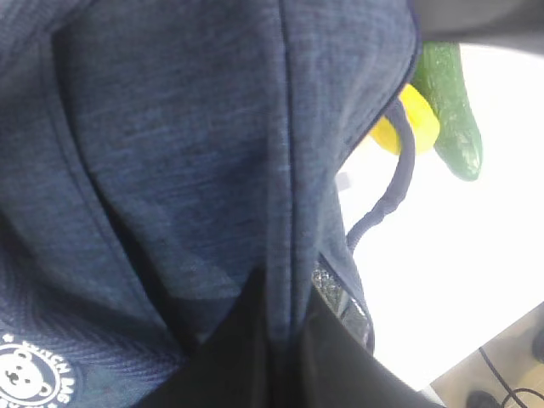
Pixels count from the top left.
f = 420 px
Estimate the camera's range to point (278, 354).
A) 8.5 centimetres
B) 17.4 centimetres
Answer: A)
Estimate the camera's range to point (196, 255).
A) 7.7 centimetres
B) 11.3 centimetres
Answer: B)
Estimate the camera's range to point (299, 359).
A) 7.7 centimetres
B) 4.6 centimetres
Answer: A)
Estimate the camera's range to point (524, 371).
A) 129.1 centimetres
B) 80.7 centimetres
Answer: A)
